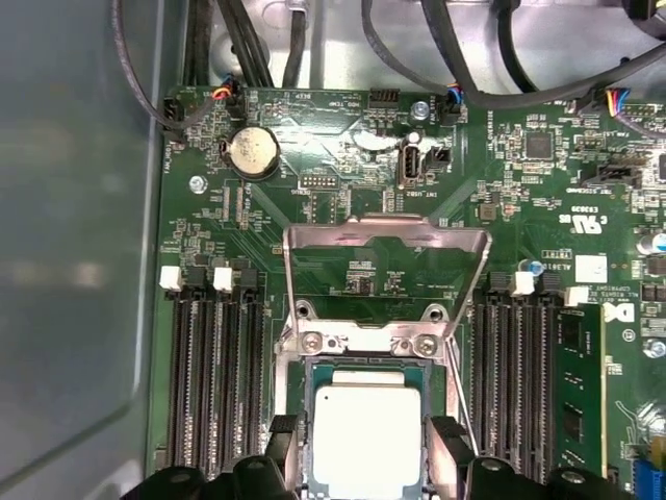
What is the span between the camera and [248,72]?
0.189 m

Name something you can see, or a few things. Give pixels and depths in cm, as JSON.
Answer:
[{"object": "cpu", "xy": [366, 436], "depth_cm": 16.1}, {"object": "board", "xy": [520, 207], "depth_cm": 17.6}]

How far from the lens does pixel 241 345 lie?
16.9 centimetres

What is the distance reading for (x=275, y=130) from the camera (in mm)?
178

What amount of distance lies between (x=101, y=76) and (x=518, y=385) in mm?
191

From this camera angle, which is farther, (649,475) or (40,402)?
(649,475)

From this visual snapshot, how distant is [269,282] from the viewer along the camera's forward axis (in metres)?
0.174

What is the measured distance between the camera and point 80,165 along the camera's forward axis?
125 millimetres

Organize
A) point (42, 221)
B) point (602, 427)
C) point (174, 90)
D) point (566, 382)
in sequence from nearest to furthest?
1. point (42, 221)
2. point (602, 427)
3. point (566, 382)
4. point (174, 90)

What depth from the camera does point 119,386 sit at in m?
0.151

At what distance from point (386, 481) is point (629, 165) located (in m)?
0.167

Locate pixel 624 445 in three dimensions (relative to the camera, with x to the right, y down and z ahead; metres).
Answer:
(0.122, 0.079, 0.170)

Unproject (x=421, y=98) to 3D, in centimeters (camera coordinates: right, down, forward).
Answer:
(3.9, -6.9, 17.9)

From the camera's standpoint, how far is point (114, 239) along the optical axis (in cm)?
14.6

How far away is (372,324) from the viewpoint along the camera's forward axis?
0.558 ft

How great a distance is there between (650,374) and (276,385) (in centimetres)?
15.7

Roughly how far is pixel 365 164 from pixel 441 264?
0.175 feet

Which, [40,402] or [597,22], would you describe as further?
[597,22]
